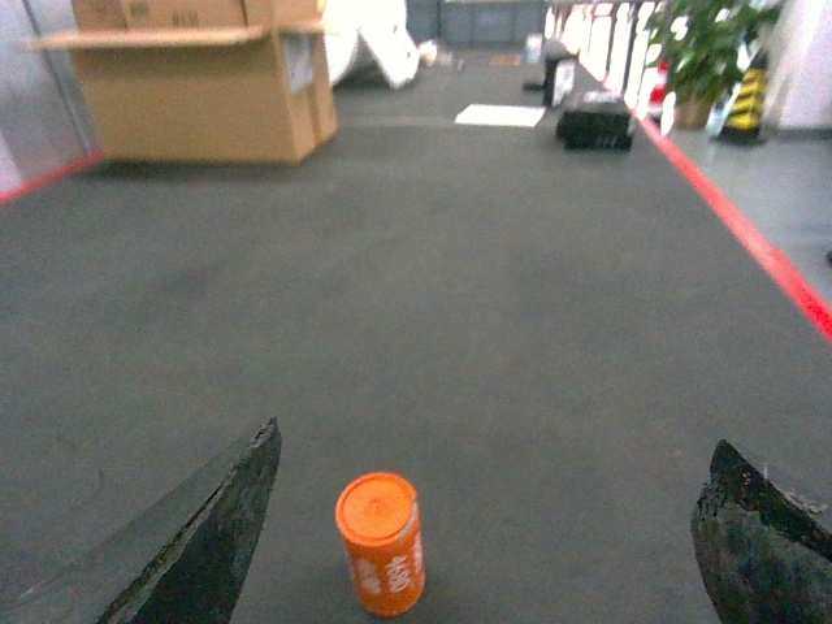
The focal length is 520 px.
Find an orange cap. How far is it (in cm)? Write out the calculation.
Location: (380, 544)
Edge pixels: (346, 551), (421, 538)
Size in the image = √((421 − 346)² + (551 − 538)²) = 76 px
Real size ≈ 4.3 cm
Distance = focal length × real size ÷ size in the image = 520 × 4.3 ÷ 76 = 29.4 cm
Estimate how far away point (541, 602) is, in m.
0.33
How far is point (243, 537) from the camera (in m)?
0.09
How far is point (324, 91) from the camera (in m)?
1.20
